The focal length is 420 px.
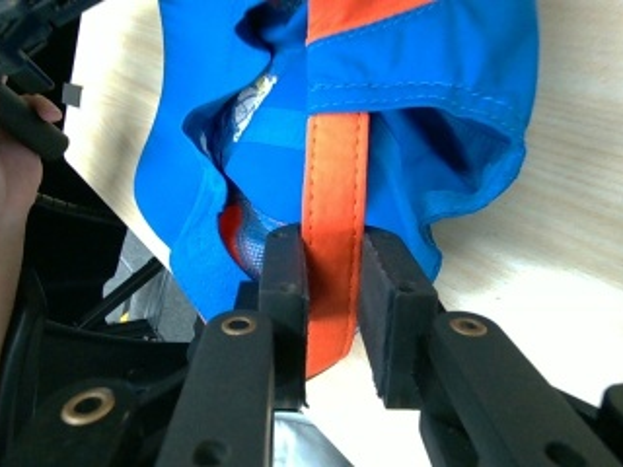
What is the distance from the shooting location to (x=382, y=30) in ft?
0.305

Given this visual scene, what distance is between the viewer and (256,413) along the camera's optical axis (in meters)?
0.052

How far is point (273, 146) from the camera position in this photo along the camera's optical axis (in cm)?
13.7

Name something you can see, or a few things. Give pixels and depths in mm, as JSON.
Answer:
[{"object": "orange strap", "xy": [335, 176], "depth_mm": 98}]

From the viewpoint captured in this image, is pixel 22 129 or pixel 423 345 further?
pixel 22 129

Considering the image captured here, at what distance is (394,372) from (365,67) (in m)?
0.064

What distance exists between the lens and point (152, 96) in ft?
0.970

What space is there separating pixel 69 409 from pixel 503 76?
0.099 metres

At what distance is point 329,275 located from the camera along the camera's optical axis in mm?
104

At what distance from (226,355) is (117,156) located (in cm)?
31.8

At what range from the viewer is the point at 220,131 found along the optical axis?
0.613 ft

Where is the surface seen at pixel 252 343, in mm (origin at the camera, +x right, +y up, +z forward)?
(-9, -17, 66)

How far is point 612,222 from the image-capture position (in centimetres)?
12.2

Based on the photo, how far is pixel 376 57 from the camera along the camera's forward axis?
93mm

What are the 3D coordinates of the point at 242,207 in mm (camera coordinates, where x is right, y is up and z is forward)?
(-28, 11, 170)

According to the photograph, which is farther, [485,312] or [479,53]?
[485,312]
